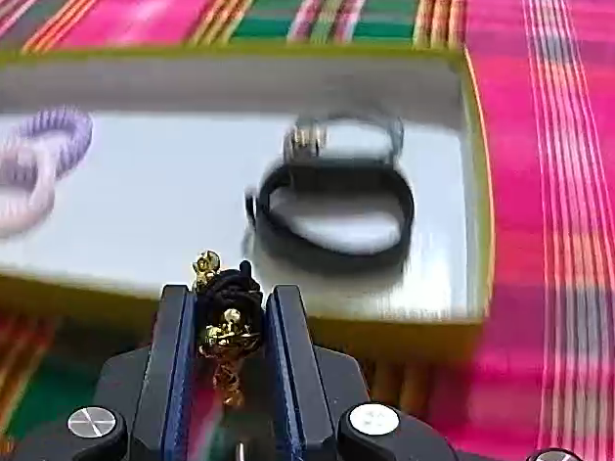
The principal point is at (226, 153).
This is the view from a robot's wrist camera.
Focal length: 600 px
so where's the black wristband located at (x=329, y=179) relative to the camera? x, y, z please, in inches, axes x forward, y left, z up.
[9.7, -1.7, -0.4]
